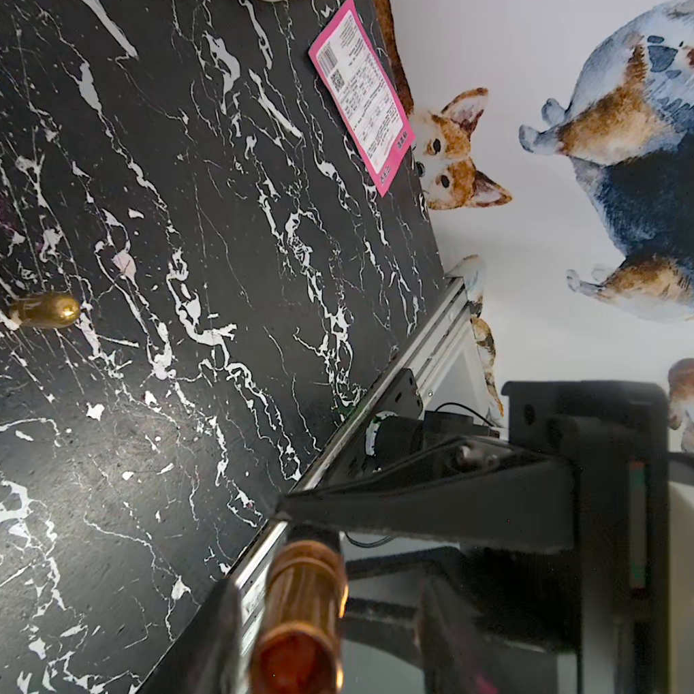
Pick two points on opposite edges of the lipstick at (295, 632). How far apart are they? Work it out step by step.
Real size: about 1.7 cm
Edge pixels: (258, 631), (340, 635)
Size in pixels = sqrt((340 - 258)^2 + (635 - 631)^2) = 82 px
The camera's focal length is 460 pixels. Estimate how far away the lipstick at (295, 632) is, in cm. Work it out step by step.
Distance = focal length * real size / size in pixels = 460 * 1.7 / 82 = 9.5 cm
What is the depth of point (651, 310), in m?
0.588
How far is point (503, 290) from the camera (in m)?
0.696
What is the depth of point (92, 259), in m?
0.310
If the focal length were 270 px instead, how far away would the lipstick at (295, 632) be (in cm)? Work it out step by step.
Distance = focal length * real size / size in pixels = 270 * 1.7 / 82 = 5.6 cm
